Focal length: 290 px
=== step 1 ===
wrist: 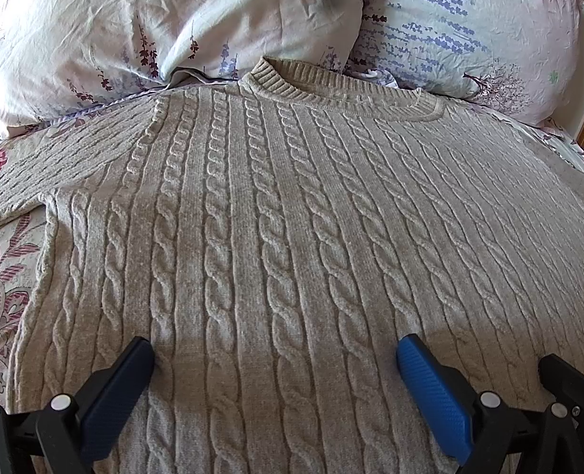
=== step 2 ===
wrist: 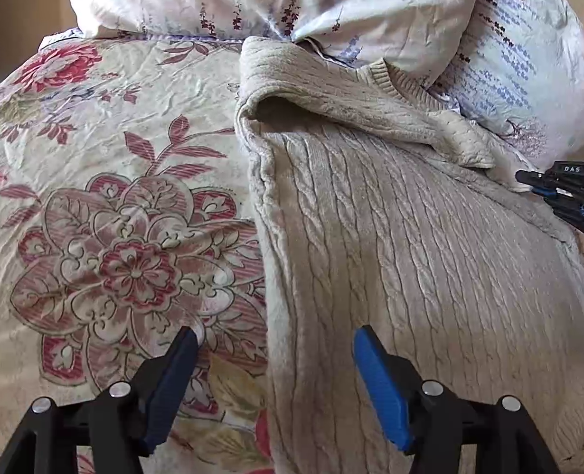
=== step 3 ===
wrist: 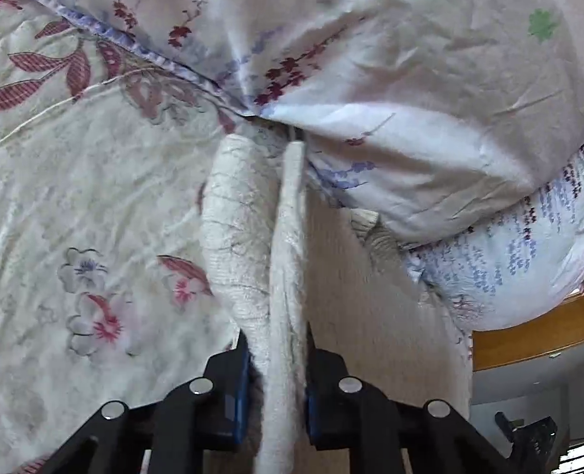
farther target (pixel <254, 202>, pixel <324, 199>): pixel <324, 199>
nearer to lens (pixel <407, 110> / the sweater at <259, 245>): the sweater at <259, 245>
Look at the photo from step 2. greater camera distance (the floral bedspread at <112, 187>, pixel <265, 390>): the floral bedspread at <112, 187>
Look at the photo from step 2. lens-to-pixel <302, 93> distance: 197mm
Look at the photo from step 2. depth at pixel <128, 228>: 131mm
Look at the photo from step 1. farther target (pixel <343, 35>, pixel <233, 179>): pixel <343, 35>
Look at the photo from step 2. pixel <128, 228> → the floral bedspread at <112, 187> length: 34mm
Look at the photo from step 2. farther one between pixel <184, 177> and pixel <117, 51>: pixel <117, 51>
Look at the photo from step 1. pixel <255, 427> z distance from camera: 83mm
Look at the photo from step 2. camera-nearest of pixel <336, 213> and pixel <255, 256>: pixel <255, 256>
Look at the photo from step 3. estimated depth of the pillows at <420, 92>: 137mm
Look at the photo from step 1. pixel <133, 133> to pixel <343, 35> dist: 237mm
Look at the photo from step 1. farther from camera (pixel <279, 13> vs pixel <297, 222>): pixel <279, 13>
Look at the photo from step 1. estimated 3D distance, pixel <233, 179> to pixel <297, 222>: 50mm
